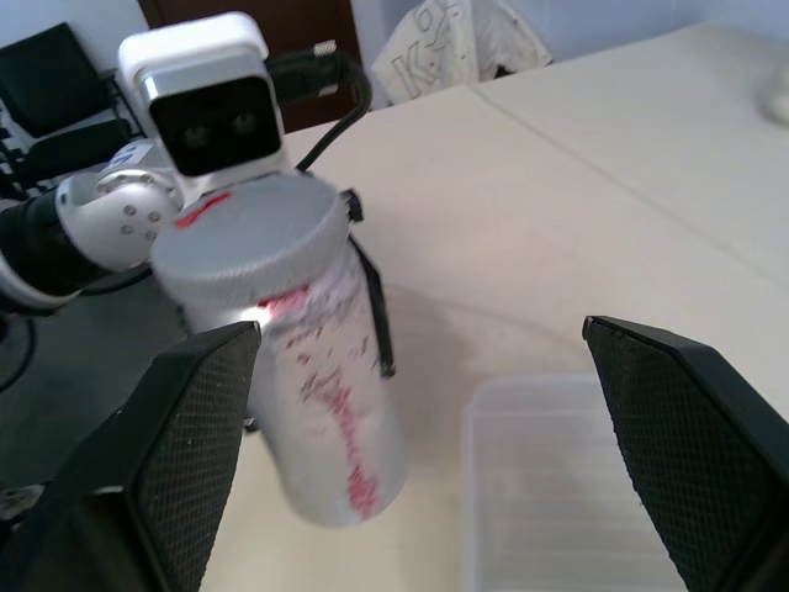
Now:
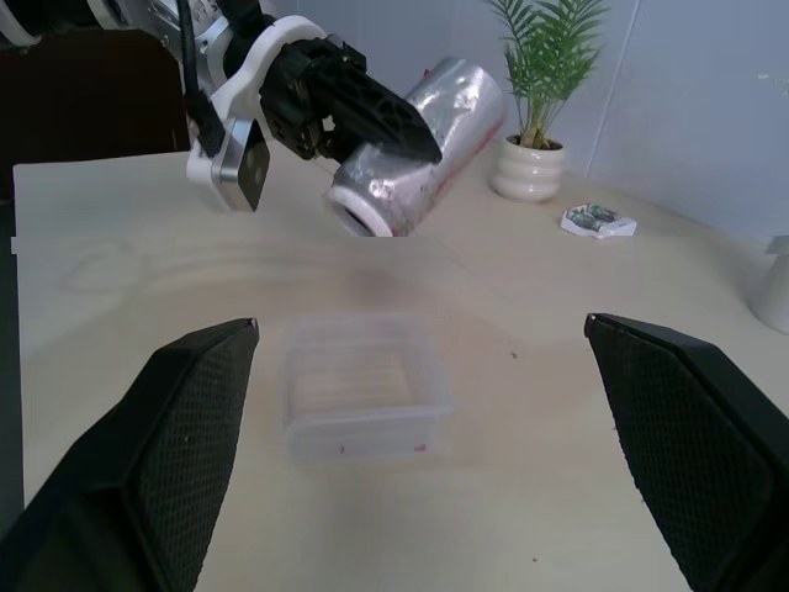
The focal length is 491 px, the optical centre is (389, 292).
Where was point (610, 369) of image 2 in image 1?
on the gripper
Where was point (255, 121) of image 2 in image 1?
moved
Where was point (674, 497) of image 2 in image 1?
on the gripper
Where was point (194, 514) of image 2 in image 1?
on the gripper
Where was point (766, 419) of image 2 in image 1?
on the gripper
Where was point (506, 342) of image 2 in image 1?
out of view
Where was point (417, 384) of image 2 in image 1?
hidden
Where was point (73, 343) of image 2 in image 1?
hidden
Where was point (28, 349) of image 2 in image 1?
hidden
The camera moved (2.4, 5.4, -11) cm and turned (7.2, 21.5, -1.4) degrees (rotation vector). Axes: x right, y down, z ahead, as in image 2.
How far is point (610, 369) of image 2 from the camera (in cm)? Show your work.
In image 1: it moves with the camera, so can't triangulate
Depth by eye ≈ 9.4 cm
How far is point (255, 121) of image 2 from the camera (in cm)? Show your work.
In image 1: it moved, so can't triangulate
Depth by eye ≈ 28.0 cm
